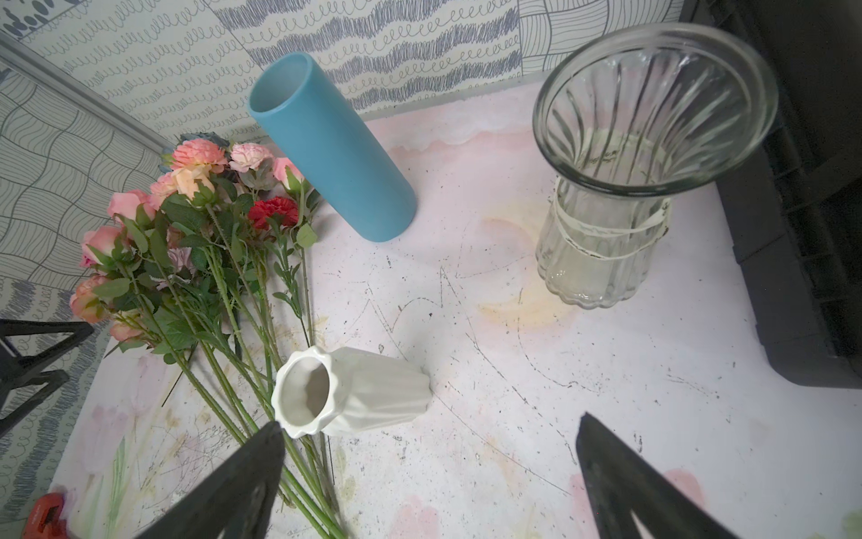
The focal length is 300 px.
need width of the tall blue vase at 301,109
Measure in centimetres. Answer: 7.9 centimeters.
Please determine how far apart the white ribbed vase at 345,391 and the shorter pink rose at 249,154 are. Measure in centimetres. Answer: 43.6 centimeters.
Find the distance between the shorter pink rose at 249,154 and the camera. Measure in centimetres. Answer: 47.8 centimeters.
